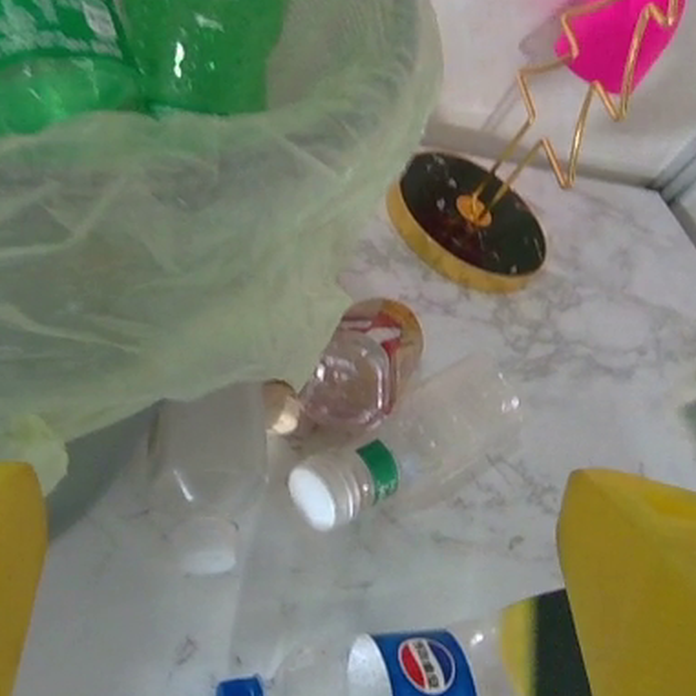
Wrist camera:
**In tool terms, how much left/right and up/down until the tool tip points at the blue label at (433, 689), in centimeters?**
right 5.9cm, down 24.1cm

**Would moving the gripper 29cm in its pointing direction leave it still before the blue label at (433, 689)? True or false?**
false

